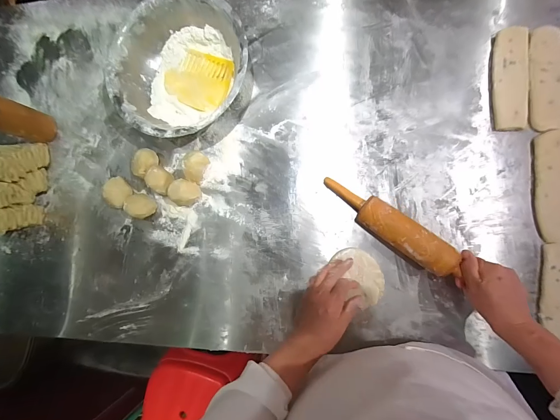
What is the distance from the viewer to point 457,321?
488 mm

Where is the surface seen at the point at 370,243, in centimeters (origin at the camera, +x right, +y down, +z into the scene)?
(17.3, 6.5, 52.2)

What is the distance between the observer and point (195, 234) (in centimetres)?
57.3

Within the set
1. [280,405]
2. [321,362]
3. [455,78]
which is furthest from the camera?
[455,78]

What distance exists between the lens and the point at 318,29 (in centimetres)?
56.2

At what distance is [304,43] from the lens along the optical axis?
0.562 m

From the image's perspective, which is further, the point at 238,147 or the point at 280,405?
the point at 238,147

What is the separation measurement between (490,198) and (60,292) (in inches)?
36.87

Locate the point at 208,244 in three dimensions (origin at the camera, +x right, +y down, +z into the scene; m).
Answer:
(-0.147, 0.071, 0.560)

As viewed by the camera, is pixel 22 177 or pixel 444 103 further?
pixel 22 177

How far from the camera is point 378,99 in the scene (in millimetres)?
539

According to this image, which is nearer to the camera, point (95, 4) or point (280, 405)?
point (280, 405)

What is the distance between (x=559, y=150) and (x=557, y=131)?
0.034 metres

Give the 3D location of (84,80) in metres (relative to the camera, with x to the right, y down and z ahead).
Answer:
(-0.454, -0.302, 0.637)

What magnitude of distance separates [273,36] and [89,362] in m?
1.703

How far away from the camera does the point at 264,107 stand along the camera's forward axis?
56.6cm

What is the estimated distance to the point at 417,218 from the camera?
0.512 metres

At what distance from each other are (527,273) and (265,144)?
53.0cm

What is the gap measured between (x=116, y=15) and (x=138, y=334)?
2.394ft

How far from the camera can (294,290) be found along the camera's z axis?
1.748 feet

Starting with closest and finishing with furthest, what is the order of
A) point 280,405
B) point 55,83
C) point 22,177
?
point 280,405 < point 22,177 < point 55,83

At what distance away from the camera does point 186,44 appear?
1.920ft

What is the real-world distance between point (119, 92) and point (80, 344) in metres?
1.405
